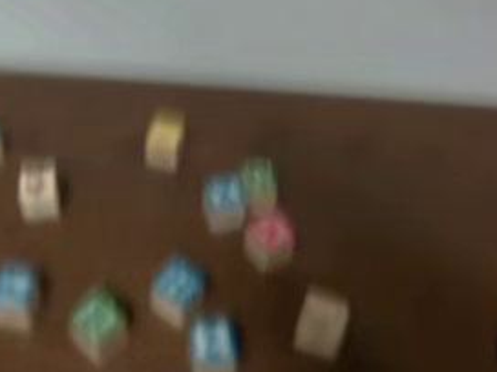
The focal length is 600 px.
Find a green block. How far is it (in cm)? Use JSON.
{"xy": [99, 316], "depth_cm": 42.9}
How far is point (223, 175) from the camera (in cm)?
56.6
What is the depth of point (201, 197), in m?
0.547
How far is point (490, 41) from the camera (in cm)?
59.1
